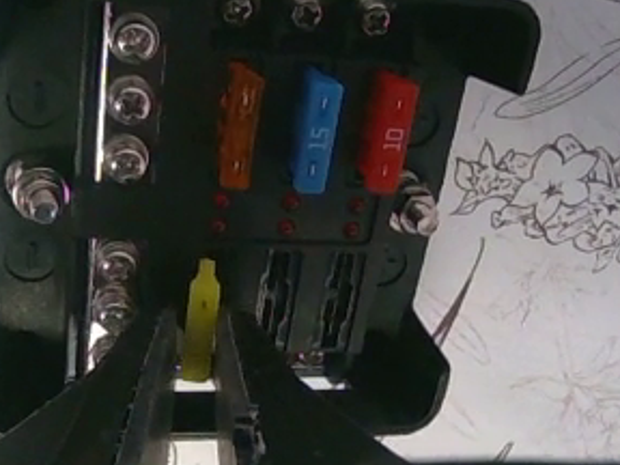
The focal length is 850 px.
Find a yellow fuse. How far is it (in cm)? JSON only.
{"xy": [203, 308], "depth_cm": 15.1}
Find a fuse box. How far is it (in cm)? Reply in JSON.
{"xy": [222, 125], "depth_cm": 13.9}
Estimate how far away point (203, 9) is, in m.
0.133
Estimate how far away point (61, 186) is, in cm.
14.4
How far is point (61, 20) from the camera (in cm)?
13.3
